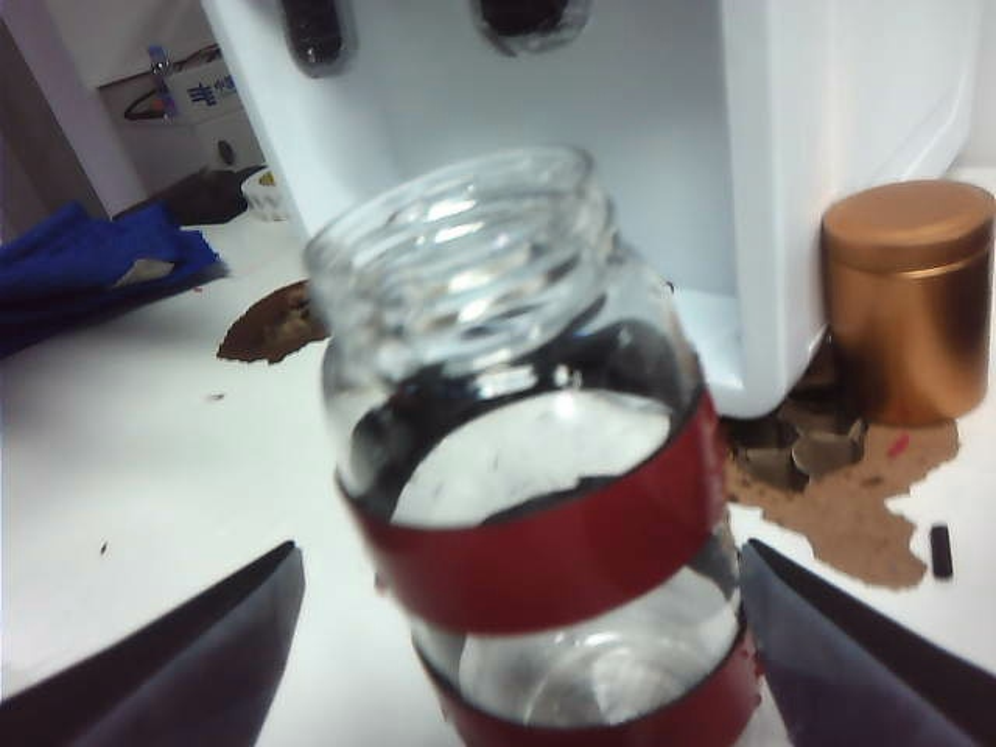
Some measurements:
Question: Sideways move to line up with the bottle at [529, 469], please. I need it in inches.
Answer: right 0.5in

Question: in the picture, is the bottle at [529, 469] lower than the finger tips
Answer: no

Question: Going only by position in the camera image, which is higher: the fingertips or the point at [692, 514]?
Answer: the point at [692, 514]

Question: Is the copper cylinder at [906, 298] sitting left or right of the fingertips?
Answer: right

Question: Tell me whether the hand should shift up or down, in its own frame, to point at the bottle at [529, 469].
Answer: up

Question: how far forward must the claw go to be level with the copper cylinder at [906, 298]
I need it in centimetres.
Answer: approx. 13.1cm

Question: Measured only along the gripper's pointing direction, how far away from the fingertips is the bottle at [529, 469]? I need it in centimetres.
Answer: approx. 1.0cm

